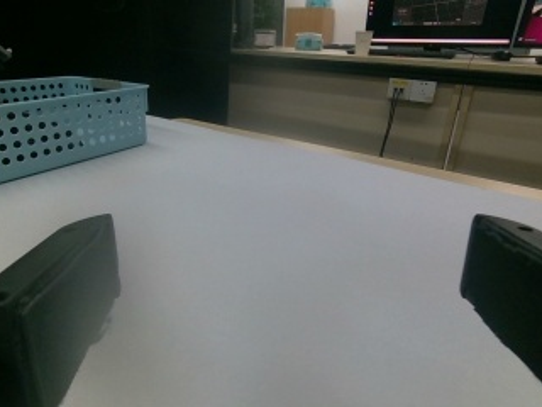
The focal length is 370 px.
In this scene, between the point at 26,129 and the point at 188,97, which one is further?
the point at 188,97

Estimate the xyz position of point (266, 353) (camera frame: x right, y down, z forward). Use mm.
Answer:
(-3, 81, 199)

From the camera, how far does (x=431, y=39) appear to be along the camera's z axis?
65.41 inches

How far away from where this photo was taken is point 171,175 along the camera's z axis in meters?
0.429

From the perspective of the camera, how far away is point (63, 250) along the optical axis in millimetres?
69

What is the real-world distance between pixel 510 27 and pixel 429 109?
0.507 metres

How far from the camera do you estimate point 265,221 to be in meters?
0.333

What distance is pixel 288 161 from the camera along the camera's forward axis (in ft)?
1.572

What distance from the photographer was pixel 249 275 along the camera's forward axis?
0.261 m

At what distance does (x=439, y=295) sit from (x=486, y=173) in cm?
138.1

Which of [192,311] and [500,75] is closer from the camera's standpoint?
[192,311]

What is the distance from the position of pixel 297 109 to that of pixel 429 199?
4.464 ft

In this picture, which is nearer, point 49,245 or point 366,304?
point 49,245

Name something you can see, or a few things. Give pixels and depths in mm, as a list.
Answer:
- white tabletop (305,255): 286 mm
- basket (26,128): 395 mm

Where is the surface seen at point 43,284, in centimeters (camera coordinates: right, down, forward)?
(-3.8, 1.3, 5.9)

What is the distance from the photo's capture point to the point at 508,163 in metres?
1.370

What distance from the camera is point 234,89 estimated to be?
1799 millimetres

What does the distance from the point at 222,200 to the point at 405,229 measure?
0.570 feet
